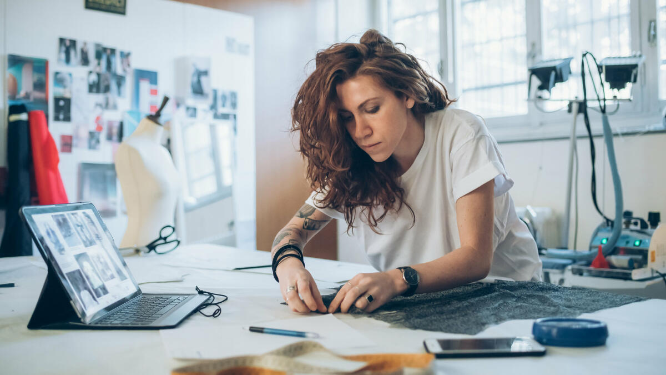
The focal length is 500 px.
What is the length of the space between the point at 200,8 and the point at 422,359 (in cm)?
279

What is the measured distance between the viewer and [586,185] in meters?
2.76

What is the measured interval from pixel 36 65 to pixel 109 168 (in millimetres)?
559

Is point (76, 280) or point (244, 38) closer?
point (76, 280)

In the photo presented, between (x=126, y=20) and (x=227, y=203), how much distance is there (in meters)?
1.11

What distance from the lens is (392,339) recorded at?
69cm

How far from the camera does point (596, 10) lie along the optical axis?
2.86m

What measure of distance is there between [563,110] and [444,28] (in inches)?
40.6

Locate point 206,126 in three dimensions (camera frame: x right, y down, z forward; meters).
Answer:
(-0.72, -0.34, 2.86)

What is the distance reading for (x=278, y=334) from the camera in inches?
27.3

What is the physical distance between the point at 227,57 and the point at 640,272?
2.39m

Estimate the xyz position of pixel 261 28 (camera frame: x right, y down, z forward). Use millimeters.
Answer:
(-465, -1039, 3277)

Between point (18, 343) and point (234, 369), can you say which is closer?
point (234, 369)

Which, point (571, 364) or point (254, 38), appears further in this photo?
point (254, 38)

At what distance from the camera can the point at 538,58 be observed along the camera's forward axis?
3.08m

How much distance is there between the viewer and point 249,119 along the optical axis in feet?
10.3

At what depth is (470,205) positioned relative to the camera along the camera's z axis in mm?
1048

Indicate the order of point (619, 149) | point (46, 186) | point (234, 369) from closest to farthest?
1. point (234, 369)
2. point (46, 186)
3. point (619, 149)

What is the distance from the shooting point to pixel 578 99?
2.51 metres

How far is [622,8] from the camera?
276cm

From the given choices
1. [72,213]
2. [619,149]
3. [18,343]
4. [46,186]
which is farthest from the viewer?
[619,149]

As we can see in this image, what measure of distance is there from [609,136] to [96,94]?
96.5 inches

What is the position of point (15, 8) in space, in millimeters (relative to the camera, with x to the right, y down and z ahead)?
(-1414, -799, 2240)
